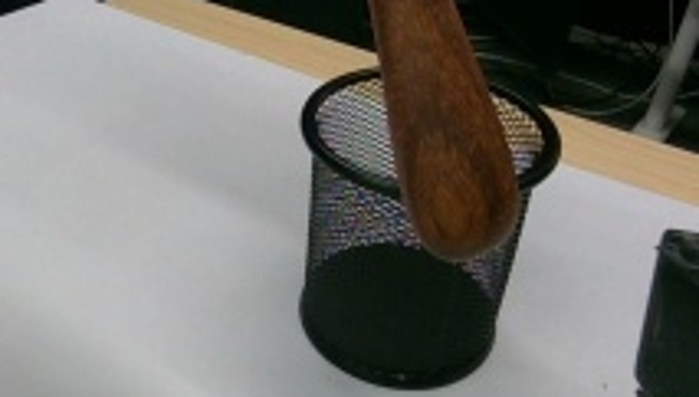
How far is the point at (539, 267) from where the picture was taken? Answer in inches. Maybe 13.9 in.
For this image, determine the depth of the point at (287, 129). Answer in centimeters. Maybe 43.7 cm.
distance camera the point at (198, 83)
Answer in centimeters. 47.5 cm from the camera.
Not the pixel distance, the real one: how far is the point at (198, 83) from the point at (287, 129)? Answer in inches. About 3.2 in, straight-line.
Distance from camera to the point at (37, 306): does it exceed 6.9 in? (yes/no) yes
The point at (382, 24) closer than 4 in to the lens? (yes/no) no
